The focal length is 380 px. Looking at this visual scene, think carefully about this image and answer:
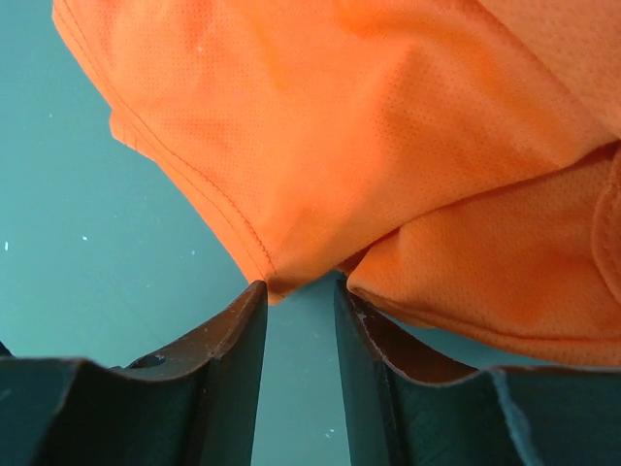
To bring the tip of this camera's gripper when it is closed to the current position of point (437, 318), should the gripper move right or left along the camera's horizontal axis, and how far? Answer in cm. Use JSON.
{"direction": "right", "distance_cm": 4.1}

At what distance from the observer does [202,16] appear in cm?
12.5

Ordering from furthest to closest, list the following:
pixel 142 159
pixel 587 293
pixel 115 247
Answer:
pixel 115 247
pixel 142 159
pixel 587 293

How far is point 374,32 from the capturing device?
0.101 m

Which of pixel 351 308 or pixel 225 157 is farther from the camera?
pixel 225 157

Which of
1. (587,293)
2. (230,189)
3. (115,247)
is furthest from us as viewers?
(115,247)

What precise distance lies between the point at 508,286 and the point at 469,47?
64 millimetres

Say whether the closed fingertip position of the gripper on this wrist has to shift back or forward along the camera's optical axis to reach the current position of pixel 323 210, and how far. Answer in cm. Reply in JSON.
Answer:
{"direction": "back", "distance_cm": 2.5}

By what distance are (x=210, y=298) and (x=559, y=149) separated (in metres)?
0.155

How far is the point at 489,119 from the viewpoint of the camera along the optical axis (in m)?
0.094

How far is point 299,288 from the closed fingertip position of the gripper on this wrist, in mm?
11

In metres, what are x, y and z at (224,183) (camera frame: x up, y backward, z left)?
(0.020, -0.148, 0.033)

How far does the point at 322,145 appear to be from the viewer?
0.119 m

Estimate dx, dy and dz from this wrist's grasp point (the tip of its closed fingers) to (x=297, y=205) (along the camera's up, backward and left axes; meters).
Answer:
(0.031, 0.018, 0.001)

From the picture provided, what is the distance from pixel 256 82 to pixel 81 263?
169 millimetres

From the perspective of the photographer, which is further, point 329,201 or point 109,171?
point 109,171

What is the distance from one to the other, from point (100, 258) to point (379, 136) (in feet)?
0.600

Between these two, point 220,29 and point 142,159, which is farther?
point 142,159

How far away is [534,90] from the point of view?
88 mm

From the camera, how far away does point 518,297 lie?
10.5 cm

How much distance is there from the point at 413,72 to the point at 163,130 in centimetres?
9.9

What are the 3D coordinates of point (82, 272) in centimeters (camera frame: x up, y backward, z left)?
(-2.2, -22.9, 13.8)

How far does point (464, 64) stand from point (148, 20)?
10.7cm

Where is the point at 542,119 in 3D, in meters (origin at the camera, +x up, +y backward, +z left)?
(0.028, -0.090, -0.055)

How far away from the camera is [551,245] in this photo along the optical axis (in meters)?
0.103

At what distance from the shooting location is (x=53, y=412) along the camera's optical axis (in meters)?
0.031

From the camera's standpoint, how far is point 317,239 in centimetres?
12.8
